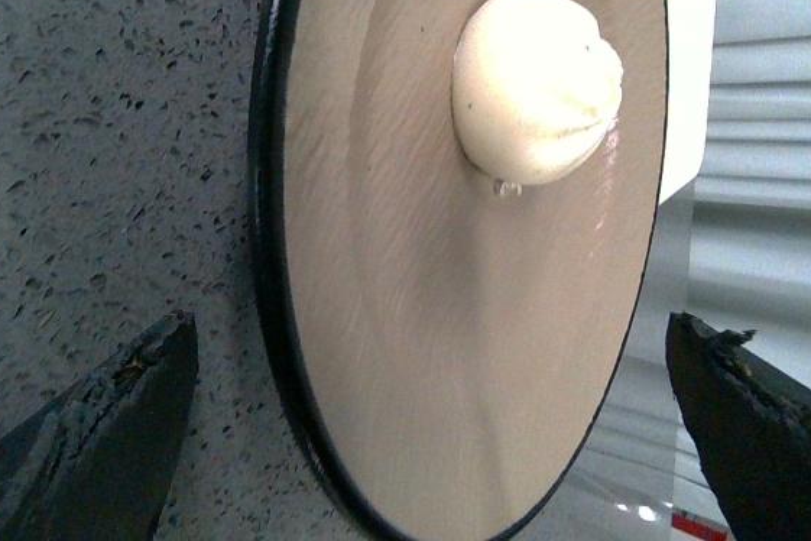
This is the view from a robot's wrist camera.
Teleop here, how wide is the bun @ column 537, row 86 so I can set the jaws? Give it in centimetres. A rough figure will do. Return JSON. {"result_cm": 5}
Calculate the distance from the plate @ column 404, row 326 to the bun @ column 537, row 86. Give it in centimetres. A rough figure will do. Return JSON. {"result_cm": 7}
